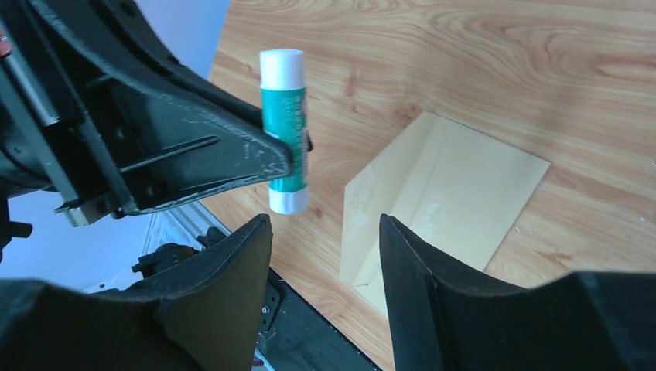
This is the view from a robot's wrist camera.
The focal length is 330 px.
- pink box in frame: false
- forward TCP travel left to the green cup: not in frame
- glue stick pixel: [284, 115]
